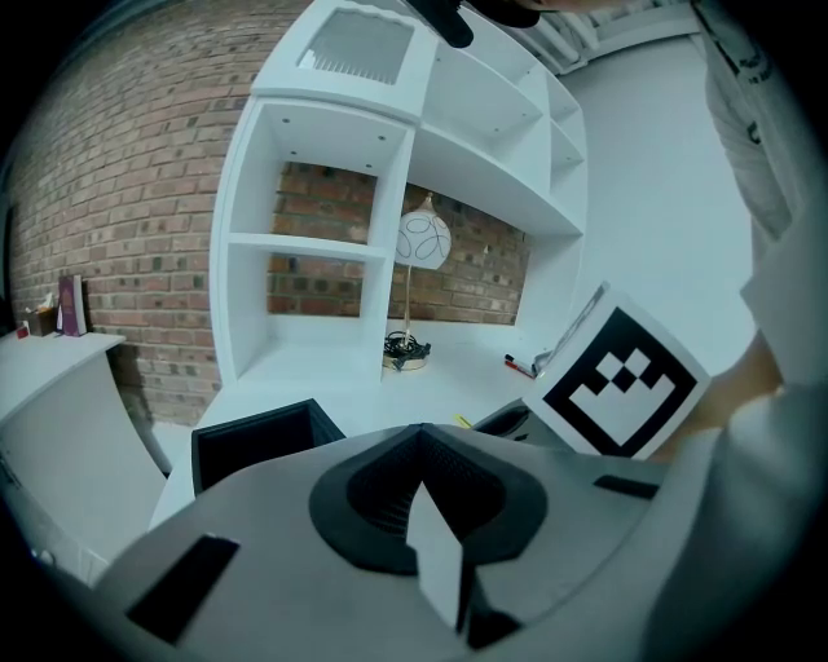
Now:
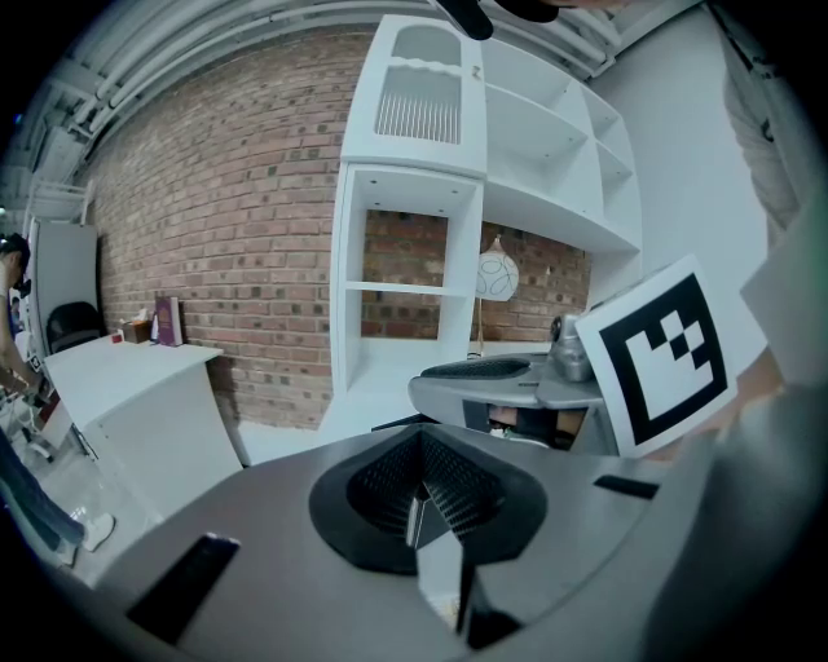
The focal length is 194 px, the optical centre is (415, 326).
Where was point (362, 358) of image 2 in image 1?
[268, 339]
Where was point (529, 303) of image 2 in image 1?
[465, 281]
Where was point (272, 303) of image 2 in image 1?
[173, 276]
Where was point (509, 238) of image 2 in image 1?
[446, 209]
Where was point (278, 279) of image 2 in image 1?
[180, 247]
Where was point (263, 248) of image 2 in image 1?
[168, 211]
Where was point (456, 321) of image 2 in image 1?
[374, 291]
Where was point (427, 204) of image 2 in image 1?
[351, 154]
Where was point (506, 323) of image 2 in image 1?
[439, 302]
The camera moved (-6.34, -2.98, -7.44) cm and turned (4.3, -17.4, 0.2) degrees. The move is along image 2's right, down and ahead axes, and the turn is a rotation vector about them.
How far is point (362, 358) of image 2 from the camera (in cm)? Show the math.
In image 1: (268, 339)
Lens distortion: too large to triangulate
Depth ≈ 61.2 cm
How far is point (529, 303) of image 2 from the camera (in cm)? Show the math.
In image 1: (465, 281)
Lens distortion: too large to triangulate
Depth ≈ 75.1 cm
